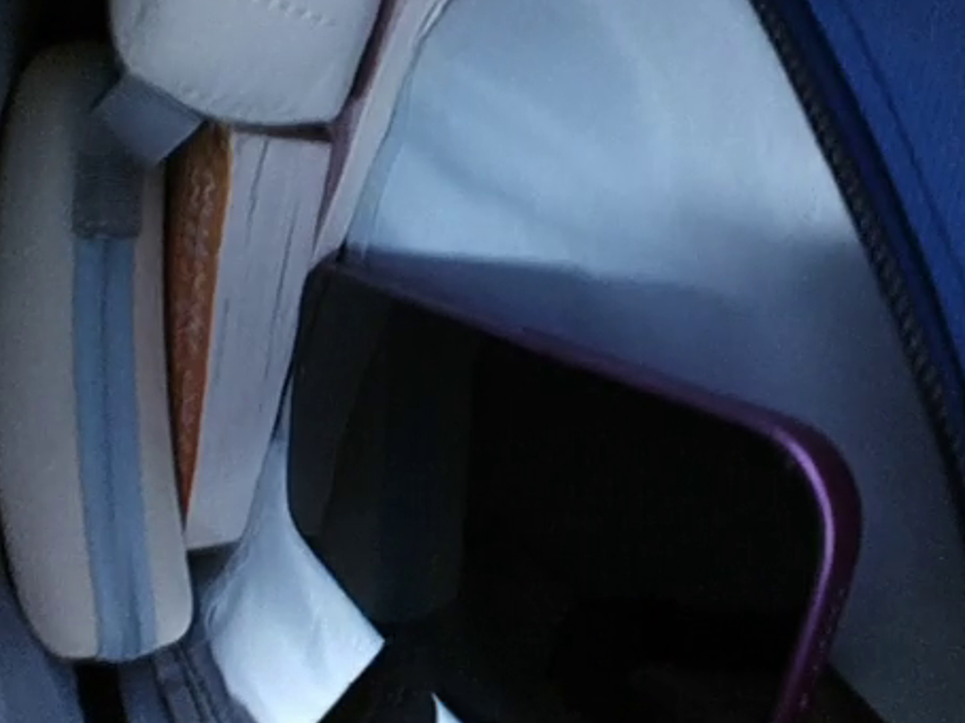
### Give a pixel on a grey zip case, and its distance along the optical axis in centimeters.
[77, 398], 15.1 cm

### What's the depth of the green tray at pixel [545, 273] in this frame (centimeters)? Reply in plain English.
I can't find the green tray in this picture.

